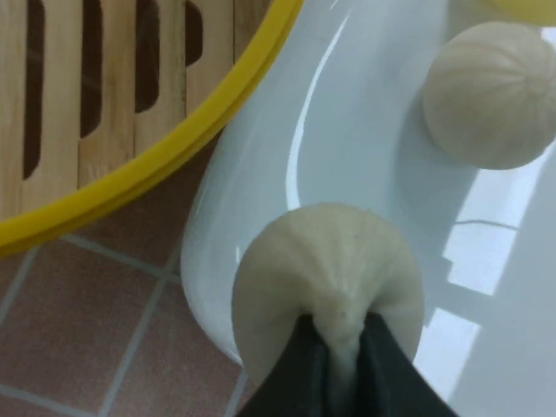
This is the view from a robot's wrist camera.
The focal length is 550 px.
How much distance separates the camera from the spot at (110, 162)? 148 millimeters
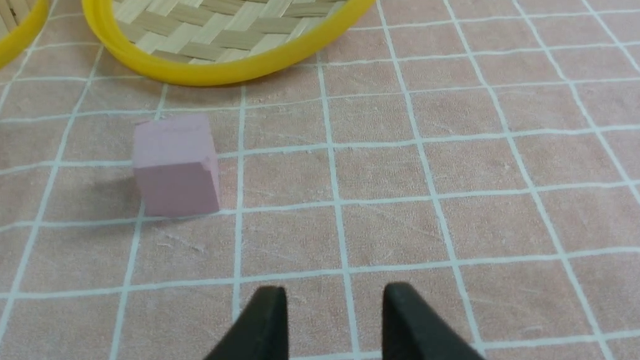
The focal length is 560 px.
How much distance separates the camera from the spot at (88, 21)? 380 millimeters
